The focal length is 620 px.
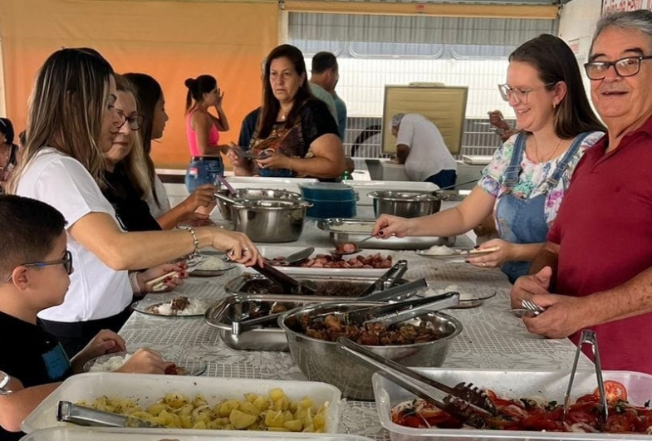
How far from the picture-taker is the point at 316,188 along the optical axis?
310cm

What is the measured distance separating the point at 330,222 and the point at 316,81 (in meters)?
2.27

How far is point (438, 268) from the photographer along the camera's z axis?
235 centimetres

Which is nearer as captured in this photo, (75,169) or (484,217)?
(75,169)

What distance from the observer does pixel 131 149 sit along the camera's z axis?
2268 mm

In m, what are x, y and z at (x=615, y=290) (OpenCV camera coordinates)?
(0.70, 0.17, 1.49)

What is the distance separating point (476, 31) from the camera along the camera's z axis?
6.34m

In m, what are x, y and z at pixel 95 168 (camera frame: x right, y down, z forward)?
(-0.65, -0.15, 1.76)

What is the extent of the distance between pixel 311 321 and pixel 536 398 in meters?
0.52

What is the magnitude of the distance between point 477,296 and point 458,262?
248mm

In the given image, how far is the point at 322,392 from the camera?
1.09 metres

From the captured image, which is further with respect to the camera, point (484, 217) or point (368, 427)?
point (484, 217)

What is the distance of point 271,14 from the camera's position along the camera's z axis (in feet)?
20.0

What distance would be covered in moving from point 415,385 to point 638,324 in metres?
0.87

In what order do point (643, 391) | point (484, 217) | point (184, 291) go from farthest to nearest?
point (484, 217)
point (184, 291)
point (643, 391)

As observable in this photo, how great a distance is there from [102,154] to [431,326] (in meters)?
1.06

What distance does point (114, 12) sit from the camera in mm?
6199

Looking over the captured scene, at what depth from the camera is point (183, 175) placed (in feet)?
20.8

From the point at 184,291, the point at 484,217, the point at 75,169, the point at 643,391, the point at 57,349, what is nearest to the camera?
the point at 643,391

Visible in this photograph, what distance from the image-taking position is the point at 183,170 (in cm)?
651

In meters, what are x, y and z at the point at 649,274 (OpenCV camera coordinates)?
(0.77, 0.13, 1.48)

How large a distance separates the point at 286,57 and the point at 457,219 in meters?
1.46

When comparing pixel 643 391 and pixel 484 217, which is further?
pixel 484 217
